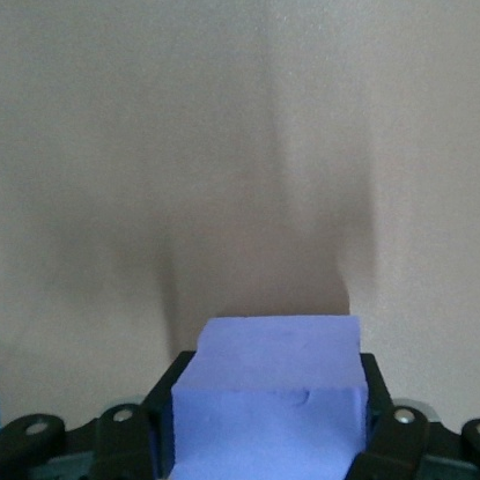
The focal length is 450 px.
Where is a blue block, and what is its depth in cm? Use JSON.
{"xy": [271, 392], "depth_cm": 12.6}
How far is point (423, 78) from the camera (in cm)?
17.5
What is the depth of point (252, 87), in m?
0.170
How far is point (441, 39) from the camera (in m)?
0.173
